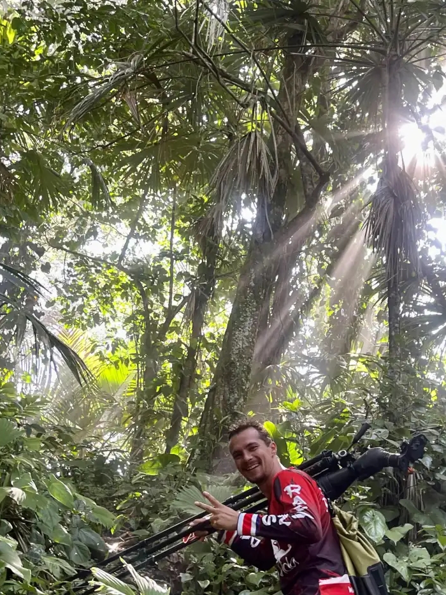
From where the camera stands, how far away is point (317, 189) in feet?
24.3

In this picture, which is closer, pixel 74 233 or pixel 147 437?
pixel 147 437

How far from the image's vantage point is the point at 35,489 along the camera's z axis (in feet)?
9.24

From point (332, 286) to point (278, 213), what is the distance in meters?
3.03

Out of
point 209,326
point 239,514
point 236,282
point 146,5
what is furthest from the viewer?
point 209,326

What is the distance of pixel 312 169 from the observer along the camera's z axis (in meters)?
7.60

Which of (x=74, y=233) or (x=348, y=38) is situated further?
(x=74, y=233)

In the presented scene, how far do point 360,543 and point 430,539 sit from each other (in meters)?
0.90

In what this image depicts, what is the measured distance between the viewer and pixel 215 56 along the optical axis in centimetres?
635

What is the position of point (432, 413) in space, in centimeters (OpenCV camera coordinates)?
(145, 80, 477)

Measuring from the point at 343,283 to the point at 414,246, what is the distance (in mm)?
4019

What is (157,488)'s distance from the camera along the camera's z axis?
5177 millimetres

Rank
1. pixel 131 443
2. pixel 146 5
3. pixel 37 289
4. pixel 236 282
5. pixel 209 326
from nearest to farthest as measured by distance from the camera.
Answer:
pixel 37 289
pixel 146 5
pixel 131 443
pixel 236 282
pixel 209 326

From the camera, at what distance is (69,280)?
415 inches

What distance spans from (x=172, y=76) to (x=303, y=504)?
4.70 m

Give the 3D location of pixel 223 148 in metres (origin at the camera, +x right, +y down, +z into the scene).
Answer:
(0.04, -1.44, 7.43)

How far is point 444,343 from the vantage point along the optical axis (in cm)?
824

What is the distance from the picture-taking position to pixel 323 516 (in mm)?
2927

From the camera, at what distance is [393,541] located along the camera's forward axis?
11.4 ft

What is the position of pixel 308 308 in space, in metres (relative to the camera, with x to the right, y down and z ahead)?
(1.16, 0.16, 9.65)

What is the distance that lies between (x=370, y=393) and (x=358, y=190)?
558 cm

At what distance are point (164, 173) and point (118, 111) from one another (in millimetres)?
829

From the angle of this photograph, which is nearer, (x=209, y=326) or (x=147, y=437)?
(x=147, y=437)
